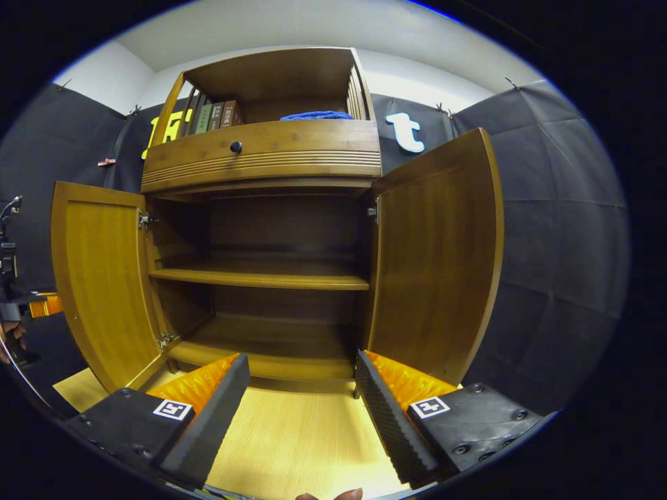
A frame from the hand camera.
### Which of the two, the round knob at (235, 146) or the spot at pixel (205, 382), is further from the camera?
Of the two, the round knob at (235, 146) and the spot at pixel (205, 382), the farther is the round knob at (235, 146).

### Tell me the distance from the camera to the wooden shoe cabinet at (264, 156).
The range from the camera to the wooden shoe cabinet at (264, 156) is 38.5cm.

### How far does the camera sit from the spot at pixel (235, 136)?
The photo places the spot at pixel (235, 136) at a depth of 37.8cm.

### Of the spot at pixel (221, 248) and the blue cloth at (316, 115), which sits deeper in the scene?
As for the spot at pixel (221, 248) and the blue cloth at (316, 115), the farther away is the spot at pixel (221, 248).

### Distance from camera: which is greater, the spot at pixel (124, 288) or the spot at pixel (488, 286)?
Looking at the spot at pixel (124, 288) and the spot at pixel (488, 286), the one further back is the spot at pixel (124, 288).

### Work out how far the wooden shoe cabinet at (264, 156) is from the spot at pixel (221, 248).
distance from the wooden shoe cabinet at (264, 156) to the spot at pixel (221, 248) is roughly 48.0cm

